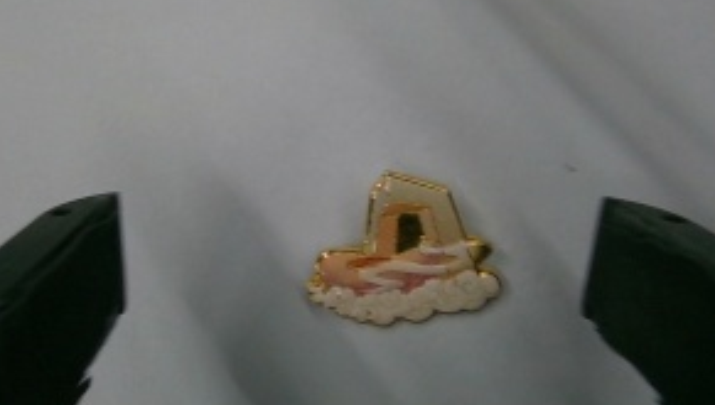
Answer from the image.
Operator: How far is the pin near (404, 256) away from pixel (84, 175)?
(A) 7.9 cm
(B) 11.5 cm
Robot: A
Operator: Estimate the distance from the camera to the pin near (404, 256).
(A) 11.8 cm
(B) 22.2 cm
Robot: A
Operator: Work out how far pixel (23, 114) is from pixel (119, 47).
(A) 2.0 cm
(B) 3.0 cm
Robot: B
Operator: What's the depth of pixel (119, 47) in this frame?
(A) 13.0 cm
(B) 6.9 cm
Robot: A
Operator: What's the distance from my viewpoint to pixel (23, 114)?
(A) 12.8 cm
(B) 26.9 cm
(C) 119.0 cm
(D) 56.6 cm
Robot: A
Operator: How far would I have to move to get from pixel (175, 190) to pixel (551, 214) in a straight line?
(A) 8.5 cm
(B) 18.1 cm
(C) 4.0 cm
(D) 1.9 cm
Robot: A
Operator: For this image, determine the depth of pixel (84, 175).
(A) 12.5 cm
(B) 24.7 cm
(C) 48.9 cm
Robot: A
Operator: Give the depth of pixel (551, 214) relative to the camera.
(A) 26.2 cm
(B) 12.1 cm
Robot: B
